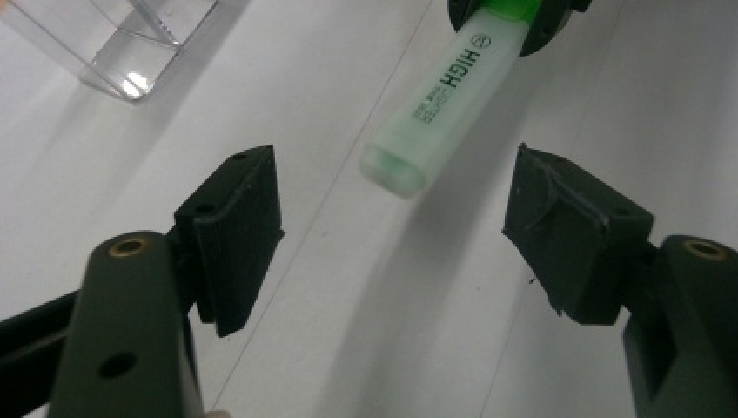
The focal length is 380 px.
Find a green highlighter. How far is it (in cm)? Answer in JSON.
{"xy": [408, 152], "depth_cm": 11.7}
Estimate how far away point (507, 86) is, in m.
0.179
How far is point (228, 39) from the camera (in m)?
0.222
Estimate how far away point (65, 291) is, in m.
0.179
